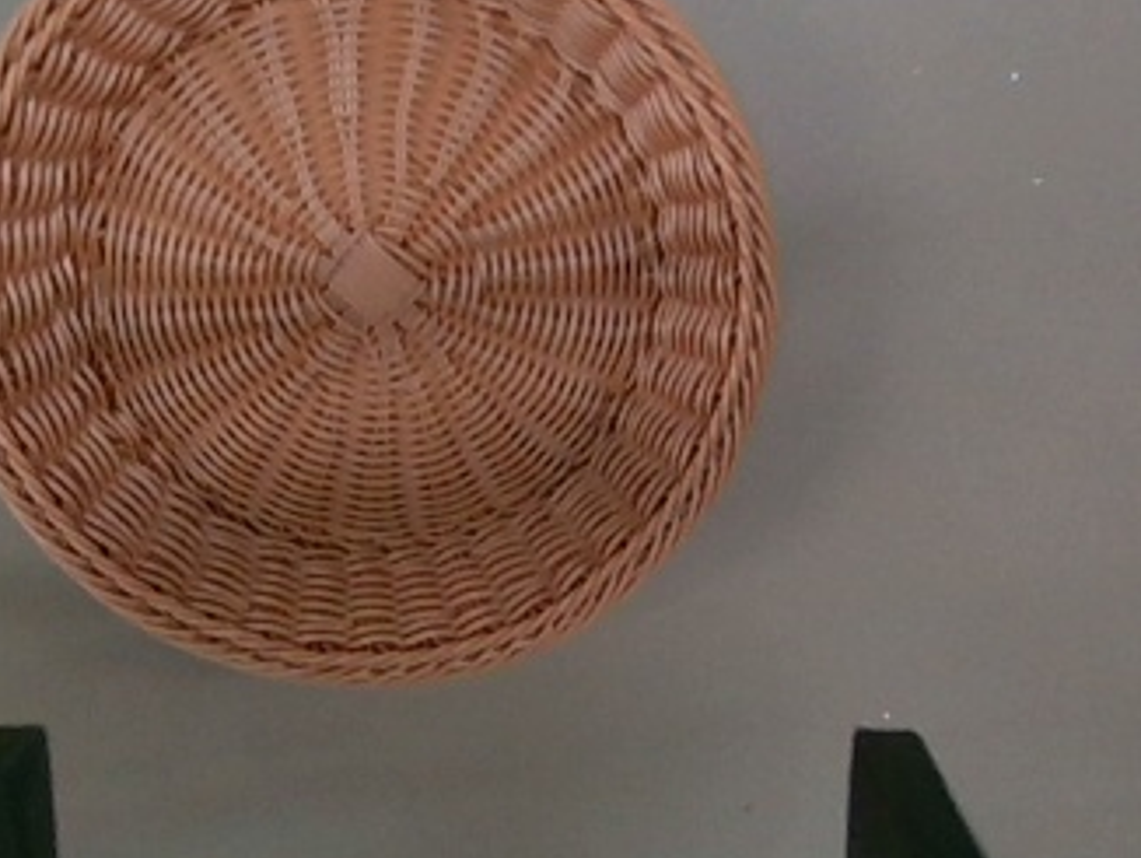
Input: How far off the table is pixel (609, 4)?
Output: Roughly 2.0 in
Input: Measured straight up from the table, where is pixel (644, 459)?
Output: Roughly 1.4 in
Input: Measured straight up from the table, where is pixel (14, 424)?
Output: Roughly 2.0 in
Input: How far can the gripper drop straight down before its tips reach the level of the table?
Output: Roughly 14.8 in
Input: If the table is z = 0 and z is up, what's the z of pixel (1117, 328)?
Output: Roughly 0.0 in
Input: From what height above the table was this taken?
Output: Roughly 20.6 in
